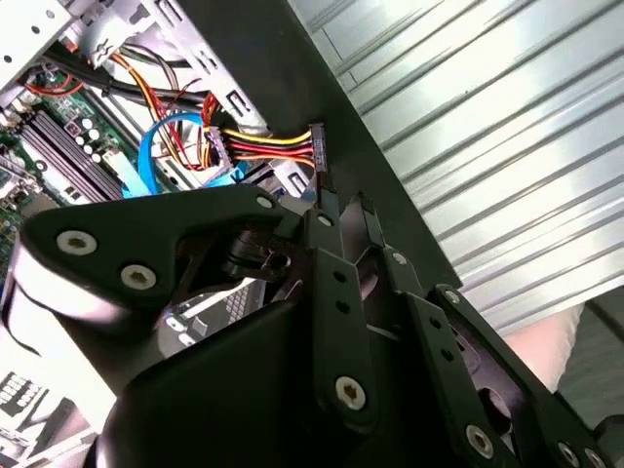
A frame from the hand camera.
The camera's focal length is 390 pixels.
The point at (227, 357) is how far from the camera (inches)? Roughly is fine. It's about 3 in away.
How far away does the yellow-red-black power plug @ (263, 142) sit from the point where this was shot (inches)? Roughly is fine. 7 in.
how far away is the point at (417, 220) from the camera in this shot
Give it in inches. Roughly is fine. The point at (417, 220) sits about 8 in away.
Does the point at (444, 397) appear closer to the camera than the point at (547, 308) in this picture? Yes.
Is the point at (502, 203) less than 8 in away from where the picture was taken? No.
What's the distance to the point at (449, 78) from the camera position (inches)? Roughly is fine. 13 in.
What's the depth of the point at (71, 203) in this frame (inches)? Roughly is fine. 15 in.
